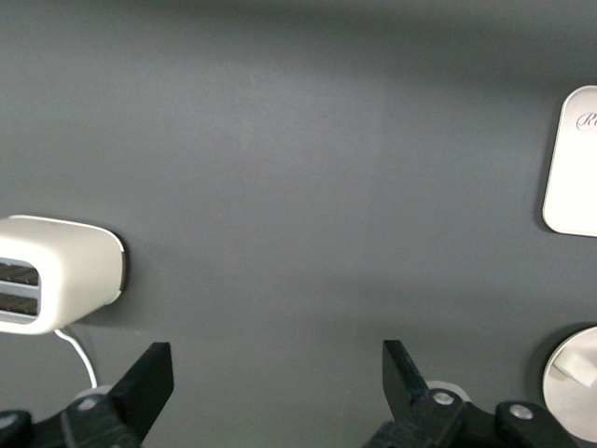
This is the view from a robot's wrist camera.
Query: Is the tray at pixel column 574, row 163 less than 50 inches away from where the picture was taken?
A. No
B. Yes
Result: B. Yes
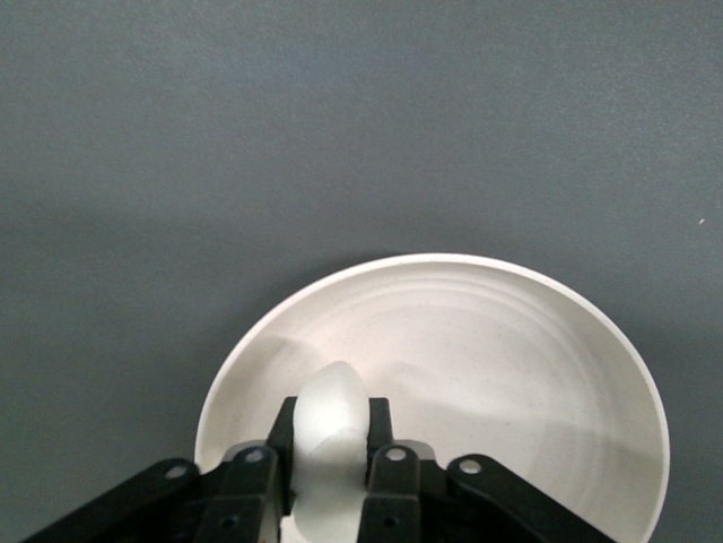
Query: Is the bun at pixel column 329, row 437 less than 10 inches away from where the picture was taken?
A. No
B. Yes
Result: B. Yes
